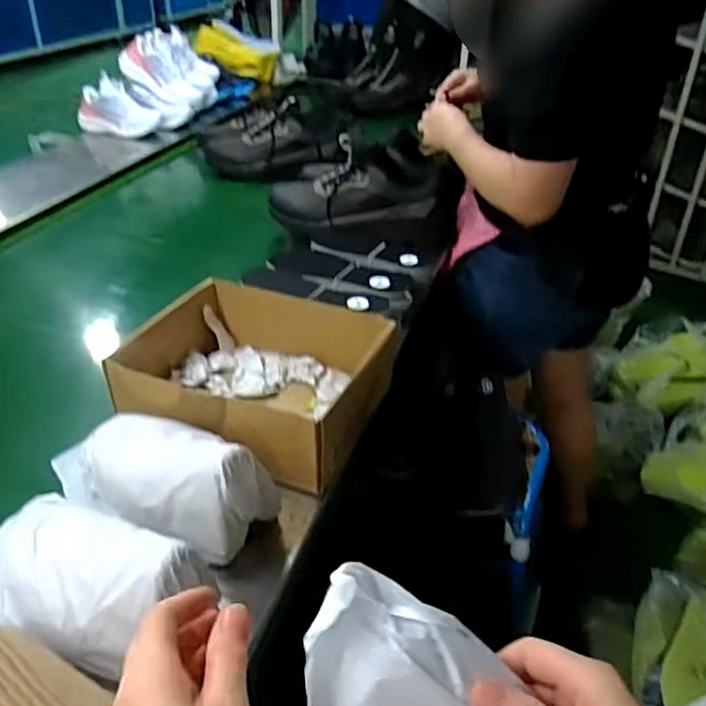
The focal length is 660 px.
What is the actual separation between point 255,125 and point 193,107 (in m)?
0.297

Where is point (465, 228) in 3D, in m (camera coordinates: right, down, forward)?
(0.198, -0.220, 1.164)

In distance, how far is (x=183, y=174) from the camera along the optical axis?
5.707 feet

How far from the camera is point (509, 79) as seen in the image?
90.9 centimetres

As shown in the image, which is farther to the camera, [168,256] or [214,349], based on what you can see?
[168,256]

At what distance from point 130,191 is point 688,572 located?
1578mm

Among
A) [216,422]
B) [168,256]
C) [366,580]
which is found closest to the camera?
[366,580]

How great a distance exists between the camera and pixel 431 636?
13.04 inches

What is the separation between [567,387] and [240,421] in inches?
34.91

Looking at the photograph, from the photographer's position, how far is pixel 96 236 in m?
1.285

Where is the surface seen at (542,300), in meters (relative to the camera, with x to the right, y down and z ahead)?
(0.305, -0.084, 1.063)

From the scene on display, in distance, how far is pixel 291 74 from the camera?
2.304 meters

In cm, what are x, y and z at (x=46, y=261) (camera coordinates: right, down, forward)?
(-54.6, -16.3, 117.4)

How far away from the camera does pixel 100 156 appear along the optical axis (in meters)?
1.611

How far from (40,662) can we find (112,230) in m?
1.031

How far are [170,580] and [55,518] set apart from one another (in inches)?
5.80

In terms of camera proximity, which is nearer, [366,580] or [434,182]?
[366,580]

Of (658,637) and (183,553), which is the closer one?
(183,553)

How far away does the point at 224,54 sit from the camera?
209.2 centimetres

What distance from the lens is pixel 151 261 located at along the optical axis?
4.054 ft

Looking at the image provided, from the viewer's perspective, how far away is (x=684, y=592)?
1.222 m

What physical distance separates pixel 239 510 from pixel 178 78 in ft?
4.804

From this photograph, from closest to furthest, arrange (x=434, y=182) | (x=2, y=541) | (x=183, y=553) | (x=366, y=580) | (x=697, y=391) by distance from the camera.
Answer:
(x=366, y=580) → (x=183, y=553) → (x=2, y=541) → (x=434, y=182) → (x=697, y=391)
